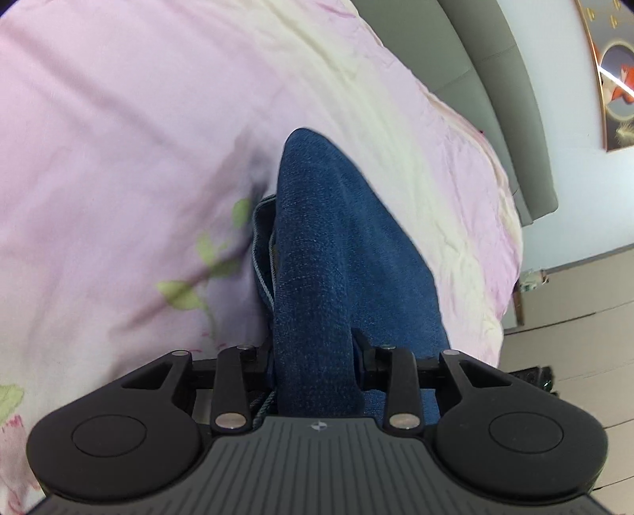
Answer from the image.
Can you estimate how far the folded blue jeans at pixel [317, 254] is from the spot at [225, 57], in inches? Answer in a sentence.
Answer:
The actual distance between the spot at [225, 57] and the folded blue jeans at pixel [317, 254] is close to 6.2 in.
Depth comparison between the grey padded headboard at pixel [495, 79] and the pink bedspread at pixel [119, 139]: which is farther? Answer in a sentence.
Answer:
Depth comparison of the grey padded headboard at pixel [495, 79] and the pink bedspread at pixel [119, 139]: the farther is the grey padded headboard.
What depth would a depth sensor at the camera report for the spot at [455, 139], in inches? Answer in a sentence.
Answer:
From where the picture was taken, the spot at [455, 139] is about 30.1 in away.
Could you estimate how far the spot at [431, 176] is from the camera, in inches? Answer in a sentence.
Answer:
The spot at [431, 176] appears at a camera distance of 21.5 in.
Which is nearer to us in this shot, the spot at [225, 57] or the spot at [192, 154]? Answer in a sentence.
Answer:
Weighing the spot at [225, 57] against the spot at [192, 154] for camera distance, the nearer is the spot at [192, 154].
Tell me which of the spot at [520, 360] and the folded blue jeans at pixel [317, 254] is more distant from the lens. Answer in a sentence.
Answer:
Of the pair the spot at [520, 360] and the folded blue jeans at pixel [317, 254], the one farther out is the spot at [520, 360].
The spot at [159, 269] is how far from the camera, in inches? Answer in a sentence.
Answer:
Relative to the camera, the spot at [159, 269] sits at a depth of 4.3 in.
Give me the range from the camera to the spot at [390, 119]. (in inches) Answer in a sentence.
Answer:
The depth of the spot at [390, 119] is 16.3 in.
